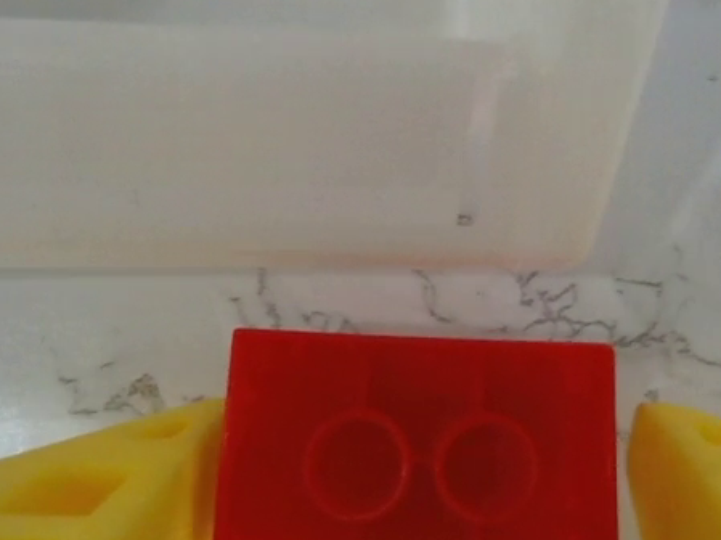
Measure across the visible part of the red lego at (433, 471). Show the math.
Real size ~ 4.7 cm
Edge pixels: (220, 471), (614, 471)
Size in pixels = 614 - 220 = 394 px
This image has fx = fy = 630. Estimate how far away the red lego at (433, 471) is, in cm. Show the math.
Distance = focal length * real size / size in pixels = 630 * 4.7 / 394 = 7.5 cm
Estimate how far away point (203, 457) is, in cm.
7.8
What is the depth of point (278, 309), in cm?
10.0
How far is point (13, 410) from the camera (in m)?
0.093
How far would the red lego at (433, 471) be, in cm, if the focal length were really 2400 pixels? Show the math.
Distance = focal length * real size / size in pixels = 2400 * 4.7 / 394 = 28.6 cm
